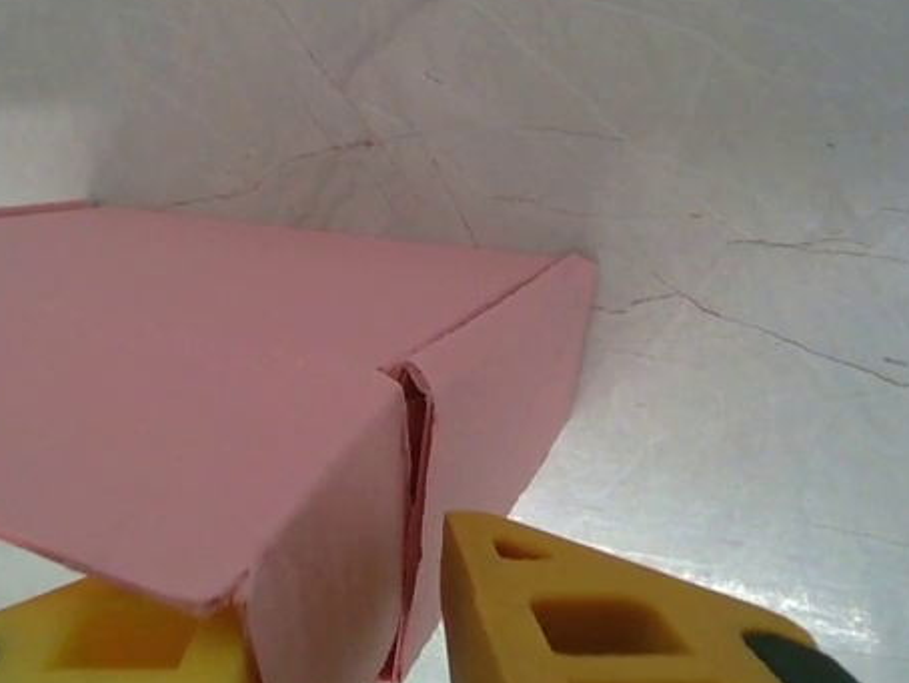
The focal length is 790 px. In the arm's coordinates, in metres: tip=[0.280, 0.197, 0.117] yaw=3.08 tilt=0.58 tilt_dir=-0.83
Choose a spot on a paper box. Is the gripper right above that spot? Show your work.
Paper box: pixel (209, 413)
Going straight down, the gripper lands at: (361, 557)
Offset right in the image ≈ -0.017 m
Offset up in the image ≈ 0.017 m
Image right, in the arm's axes = (cos(yaw), sin(yaw)) = (cos(3.08), sin(3.08)) = (-0.998, 0.062)
Image up, in the arm's axes = (-sin(yaw), cos(yaw)) = (-0.062, -0.998)
Move = offset right × image right + offset up × image up = -0.017 × (-0.998, 0.062) + 0.017 × (-0.062, -0.998) = (0.016, -0.018) m
New position = tip + move = (0.280, 0.197) + (0.016, -0.018) = (0.296, 0.179) m
Length of the move = √(0.016² + (-0.018)²) = 0.024 m
Lined up (within 0.02 m)? 0.024 ≥ 0.02, so no
